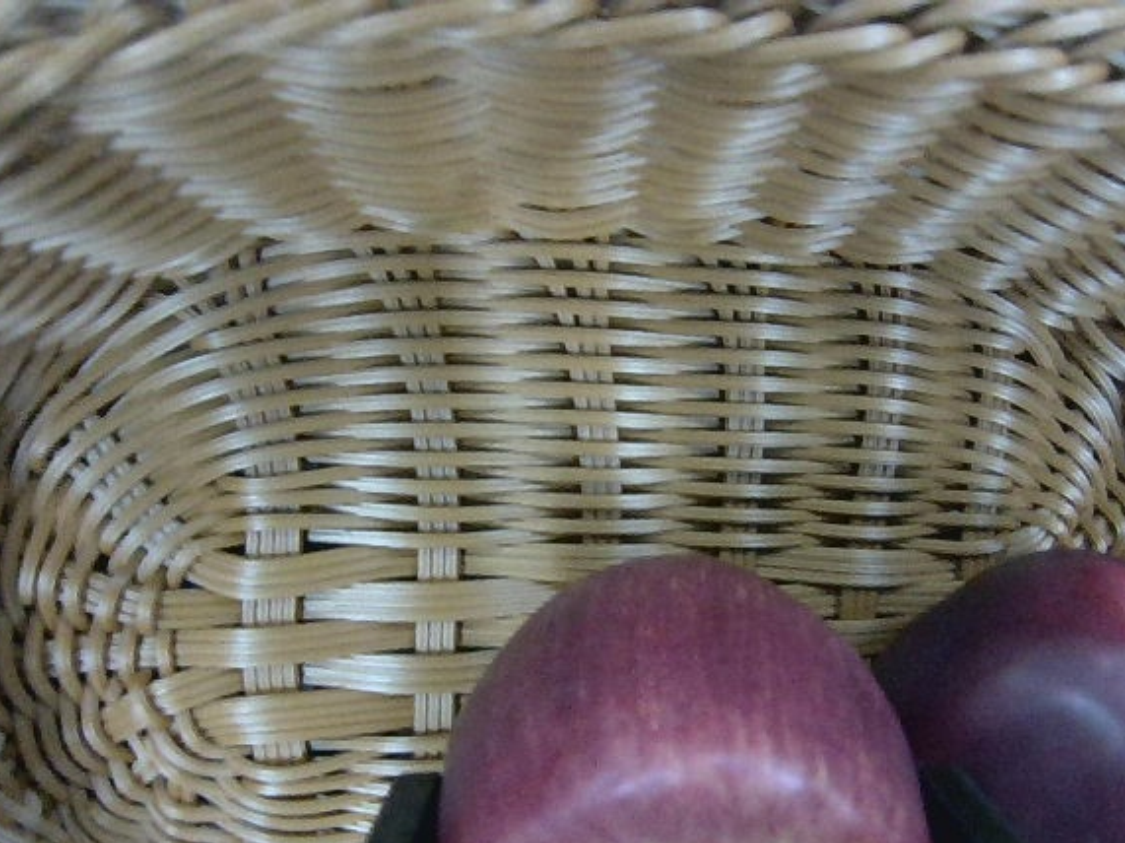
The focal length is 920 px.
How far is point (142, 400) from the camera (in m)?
0.177
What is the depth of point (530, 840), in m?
0.118
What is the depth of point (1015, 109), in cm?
14.4
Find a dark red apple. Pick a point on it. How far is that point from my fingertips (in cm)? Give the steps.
Where the fingertips would meet: at (674, 802), depth ≈ 16.0 cm
Dark red apple: at (678, 767), depth ≈ 11.7 cm
Forward = object depth − fingertip depth = 11.7 − 16.0 = -4.3 cm
Right of the fingertips ≈ -0.3 cm
Down from the fingertips ≈ -2.0 cm
Total distance = √(forward² + right² + down²) = √((-4.3)² + (-0.3)² + (-2.0)²) = 4.8 cm
